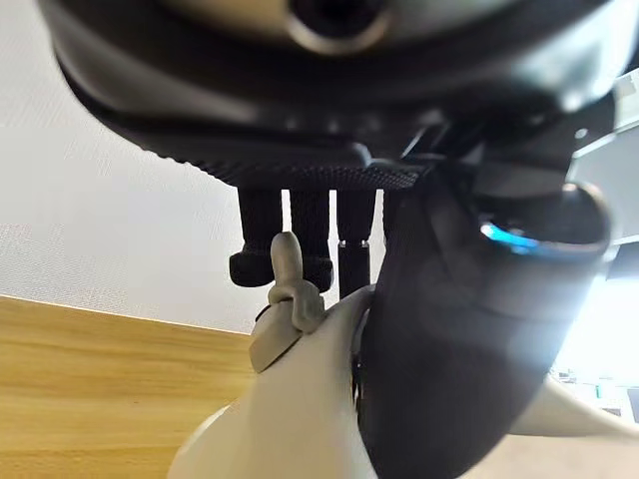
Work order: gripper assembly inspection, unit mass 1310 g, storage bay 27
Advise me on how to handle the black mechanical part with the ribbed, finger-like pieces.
Make sure it is powered off, then support it by its solid body without pulling on the finger-like pieces.
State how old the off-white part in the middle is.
Can't tell its age from a photo.
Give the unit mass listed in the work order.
1310 g
Which one is closer to the lens, the surface at (348,176) or the surface at (453,362), in this image? Answer in a sentence.
The surface at (348,176) and the surface at (453,362) differ in depth, and the closer of them is the surface at (453,362).
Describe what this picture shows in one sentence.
A close-up of black and off-white robot or gripper parts, with a pale textured wall and a wood-grain surface behind them and a bright area at the right.
